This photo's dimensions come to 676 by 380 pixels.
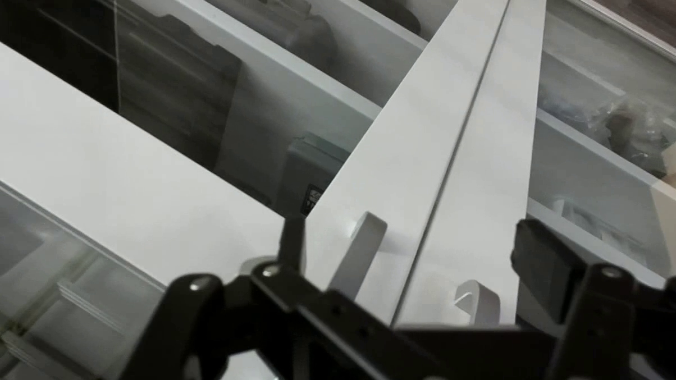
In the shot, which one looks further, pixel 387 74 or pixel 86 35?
pixel 387 74

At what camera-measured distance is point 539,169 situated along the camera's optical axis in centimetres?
60.1

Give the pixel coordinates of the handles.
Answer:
(360, 253)

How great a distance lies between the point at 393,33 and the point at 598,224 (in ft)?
1.311

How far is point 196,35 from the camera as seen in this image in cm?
42.1

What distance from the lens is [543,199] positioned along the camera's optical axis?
0.623m

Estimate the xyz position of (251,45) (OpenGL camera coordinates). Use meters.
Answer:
(-0.088, 0.147, -0.418)

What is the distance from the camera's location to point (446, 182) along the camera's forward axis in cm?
28.9

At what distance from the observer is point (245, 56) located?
42.5cm

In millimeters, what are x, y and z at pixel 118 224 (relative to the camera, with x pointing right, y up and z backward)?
(-107, -17, -199)

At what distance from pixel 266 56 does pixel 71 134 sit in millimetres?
232

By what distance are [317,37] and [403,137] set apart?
31.7 centimetres

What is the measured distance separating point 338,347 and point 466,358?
2.8 centimetres

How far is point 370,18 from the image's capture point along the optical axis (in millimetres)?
559

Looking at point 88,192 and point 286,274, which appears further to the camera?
point 88,192

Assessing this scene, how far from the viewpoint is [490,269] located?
0.250 m

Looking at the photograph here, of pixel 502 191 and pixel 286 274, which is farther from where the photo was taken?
pixel 502 191

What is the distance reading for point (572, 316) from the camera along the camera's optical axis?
0.304ft
